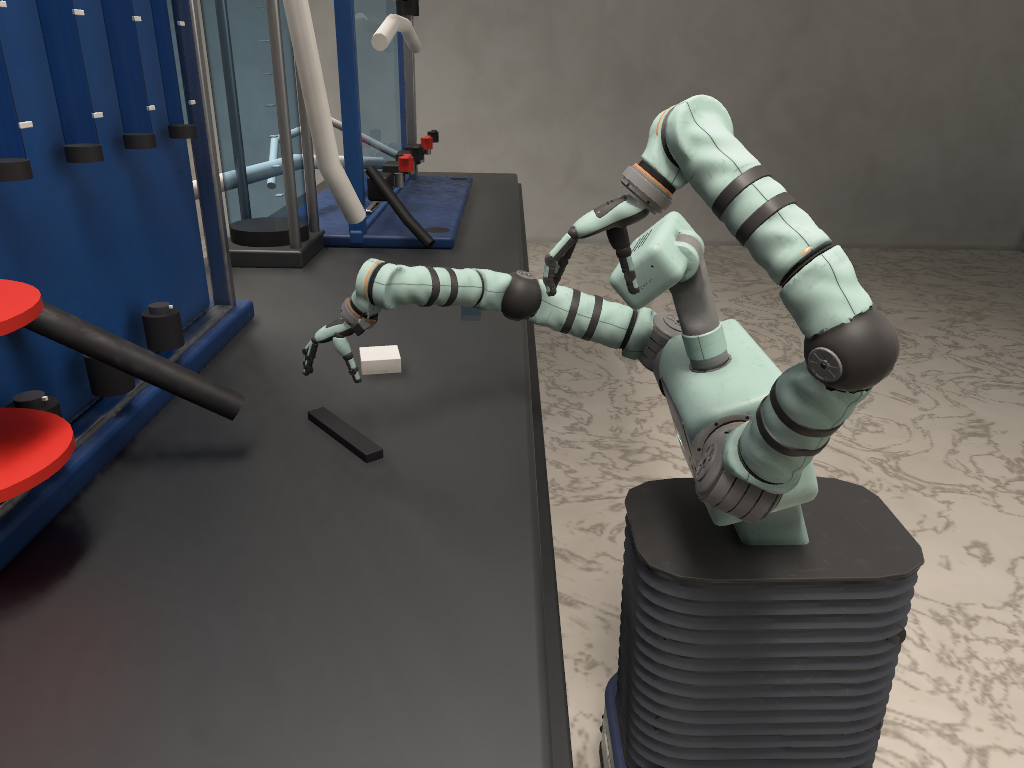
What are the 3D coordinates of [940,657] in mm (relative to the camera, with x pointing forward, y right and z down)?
(2101, 1188, 758)

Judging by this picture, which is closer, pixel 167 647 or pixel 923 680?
pixel 167 647

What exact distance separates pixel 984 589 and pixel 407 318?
1.98 metres

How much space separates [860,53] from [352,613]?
6.76 m

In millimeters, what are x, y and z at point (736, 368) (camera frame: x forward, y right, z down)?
(1181, 350, -24)

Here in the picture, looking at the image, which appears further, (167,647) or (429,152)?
(429,152)

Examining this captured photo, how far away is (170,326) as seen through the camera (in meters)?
1.49

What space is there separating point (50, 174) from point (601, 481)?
7.098ft

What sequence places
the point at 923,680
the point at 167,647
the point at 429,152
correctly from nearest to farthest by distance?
the point at 167,647
the point at 923,680
the point at 429,152

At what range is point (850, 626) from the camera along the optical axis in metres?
1.25

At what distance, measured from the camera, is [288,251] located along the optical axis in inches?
96.54

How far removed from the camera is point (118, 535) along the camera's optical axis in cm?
109.4

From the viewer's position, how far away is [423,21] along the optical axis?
608.9 cm

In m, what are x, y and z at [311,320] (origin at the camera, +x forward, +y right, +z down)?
(1.997, -0.529, -0.167)

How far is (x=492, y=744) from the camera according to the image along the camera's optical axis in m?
0.77

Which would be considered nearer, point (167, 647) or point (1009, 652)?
point (167, 647)

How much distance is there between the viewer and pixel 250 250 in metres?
2.45

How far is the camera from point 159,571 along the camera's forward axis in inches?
40.14

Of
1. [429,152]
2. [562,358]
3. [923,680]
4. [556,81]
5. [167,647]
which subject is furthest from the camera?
[556,81]

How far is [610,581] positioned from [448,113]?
4.99 meters

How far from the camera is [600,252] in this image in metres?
6.48

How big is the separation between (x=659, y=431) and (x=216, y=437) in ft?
7.58

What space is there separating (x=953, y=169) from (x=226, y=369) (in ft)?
22.47
